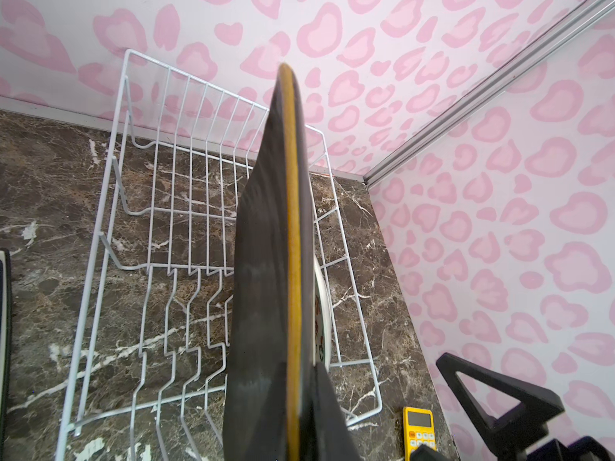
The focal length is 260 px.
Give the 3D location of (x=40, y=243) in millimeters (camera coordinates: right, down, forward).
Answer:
(-309, 14, 288)

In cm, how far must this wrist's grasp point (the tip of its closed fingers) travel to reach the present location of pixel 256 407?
6.8

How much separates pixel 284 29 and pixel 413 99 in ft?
1.086

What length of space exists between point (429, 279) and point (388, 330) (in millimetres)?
202

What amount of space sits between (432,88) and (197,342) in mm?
629

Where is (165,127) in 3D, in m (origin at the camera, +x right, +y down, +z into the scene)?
(-0.249, -0.169, 0.444)

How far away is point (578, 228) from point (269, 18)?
2.070 ft

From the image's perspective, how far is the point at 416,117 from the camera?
63.0 cm

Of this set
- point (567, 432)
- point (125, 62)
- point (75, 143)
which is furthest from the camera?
point (567, 432)

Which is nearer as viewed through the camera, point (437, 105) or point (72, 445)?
point (72, 445)

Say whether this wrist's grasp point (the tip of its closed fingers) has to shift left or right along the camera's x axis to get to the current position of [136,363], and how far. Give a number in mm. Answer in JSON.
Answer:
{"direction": "left", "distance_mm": 199}

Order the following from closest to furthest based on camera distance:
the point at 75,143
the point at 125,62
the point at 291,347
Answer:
the point at 291,347 → the point at 125,62 → the point at 75,143

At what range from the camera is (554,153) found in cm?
51.9

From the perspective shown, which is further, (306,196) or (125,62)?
(125,62)

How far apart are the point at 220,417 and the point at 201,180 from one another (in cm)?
33.7

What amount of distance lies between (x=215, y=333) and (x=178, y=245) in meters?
0.133

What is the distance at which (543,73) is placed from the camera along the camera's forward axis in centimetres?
52.9

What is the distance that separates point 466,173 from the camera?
2.078 feet

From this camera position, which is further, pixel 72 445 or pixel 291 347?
pixel 72 445

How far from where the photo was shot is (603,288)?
47.2 centimetres

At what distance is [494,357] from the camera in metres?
0.592

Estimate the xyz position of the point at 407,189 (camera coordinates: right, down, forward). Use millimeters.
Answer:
(282, -110, 745)

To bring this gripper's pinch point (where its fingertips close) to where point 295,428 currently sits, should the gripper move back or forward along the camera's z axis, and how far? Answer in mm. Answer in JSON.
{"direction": "back", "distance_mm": 30}

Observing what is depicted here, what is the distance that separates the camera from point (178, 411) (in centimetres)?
30.6

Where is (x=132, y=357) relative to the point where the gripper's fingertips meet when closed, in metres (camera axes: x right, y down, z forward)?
(-0.204, 0.090, 0.206)

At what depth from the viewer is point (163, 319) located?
1.092 ft

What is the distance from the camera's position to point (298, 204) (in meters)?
0.072
